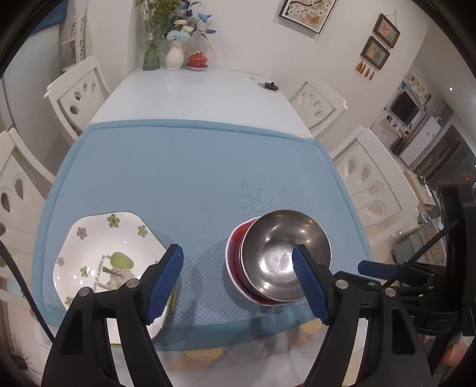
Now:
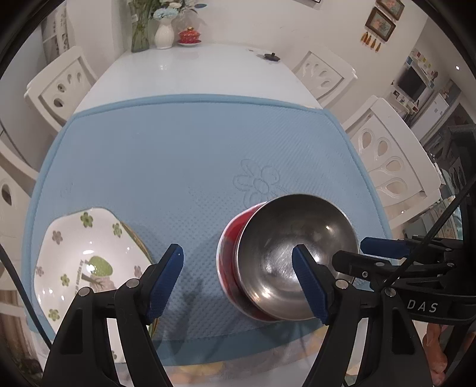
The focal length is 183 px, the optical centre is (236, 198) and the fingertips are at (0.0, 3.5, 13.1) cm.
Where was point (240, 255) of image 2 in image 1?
[244, 255]
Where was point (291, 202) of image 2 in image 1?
[283, 216]
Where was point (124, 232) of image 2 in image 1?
[149, 232]
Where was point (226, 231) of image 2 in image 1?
[232, 236]
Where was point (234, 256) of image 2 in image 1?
[238, 256]
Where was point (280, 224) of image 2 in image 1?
[275, 233]
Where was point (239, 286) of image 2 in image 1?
[241, 281]
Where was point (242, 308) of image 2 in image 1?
[241, 301]
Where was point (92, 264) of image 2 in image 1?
[114, 259]
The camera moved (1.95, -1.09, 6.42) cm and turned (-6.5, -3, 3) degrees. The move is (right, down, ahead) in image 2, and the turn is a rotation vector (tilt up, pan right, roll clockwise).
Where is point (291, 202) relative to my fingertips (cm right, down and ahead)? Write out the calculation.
In image 1: (283, 216)
Lens distortion: small
Without the rotation = (283, 216) rotated by (6.5, 3, -3) degrees = (294, 193)
Disparity in y = 193 - 202 = -9 px, too small to triangulate
Estimated depth ≈ 16.4 cm
Right of the camera ≈ 5.1 cm
Down from the camera ≈ 0.4 cm
From the fingertips = (right, down, depth) - fingertips = (5.1, 0.4, 16.4) - (0.0, 3.5, 13.1) = (5.1, -3.1, 3.3) cm
Between the fingers? no
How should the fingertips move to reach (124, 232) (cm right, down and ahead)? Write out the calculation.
In image 1: (149, 232)
Lens distortion: too large to triangulate
Estimated depth ≈ 17.2 cm
Right of the camera ≈ -12.3 cm
Down from the camera ≈ 3.7 cm
From the fingertips = (right, down, depth) - fingertips = (-12.3, 3.7, 17.2) - (0.0, 3.5, 13.1) = (-12.3, 0.2, 4.1) cm
Between the fingers? no
